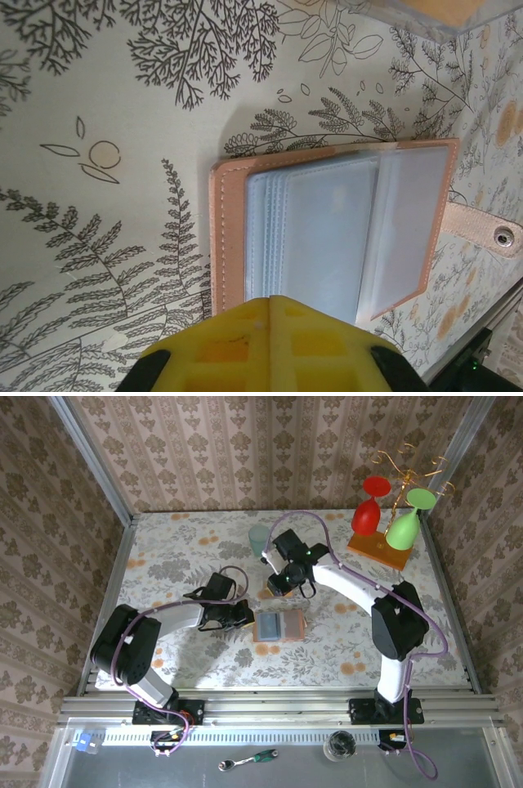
(1) Quick one: lateral offset from the jaws to the card holder at <327, 225>? Reply in plain English.
Solution: Relative to the jaws, the side-to-side position of the card holder at <327, 225> is 23mm to the right.
(2) If I'm looking through this camera, how far away is the card holder at <327, 225>? Reply in plain English.
Solution: The card holder at <327, 225> is at a depth of 125mm.
